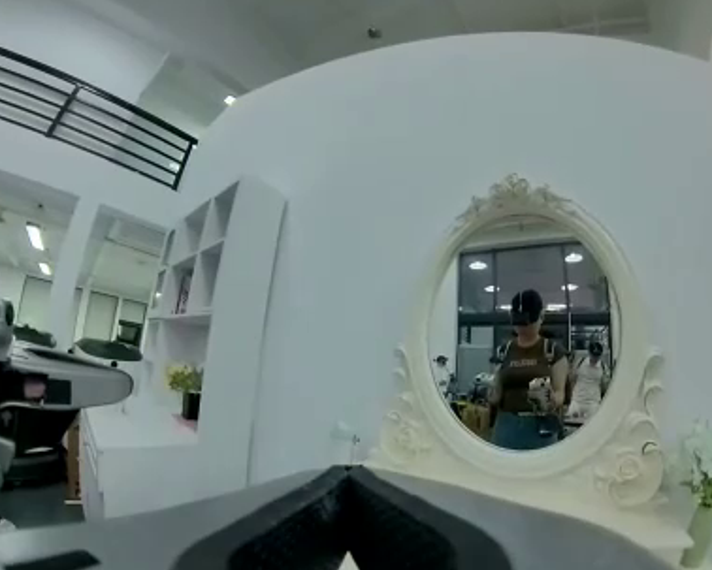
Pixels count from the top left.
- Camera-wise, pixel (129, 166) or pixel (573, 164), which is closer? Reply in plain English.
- It's pixel (573, 164).
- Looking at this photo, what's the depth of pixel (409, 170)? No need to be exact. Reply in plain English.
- 972 mm from the camera.
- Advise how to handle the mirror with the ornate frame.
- Gently, avoiding pressure on the glass and carvings
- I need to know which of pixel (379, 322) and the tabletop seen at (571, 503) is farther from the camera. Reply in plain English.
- Pixel (379, 322) lies farther out.
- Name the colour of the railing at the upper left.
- Black
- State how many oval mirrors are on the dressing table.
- One
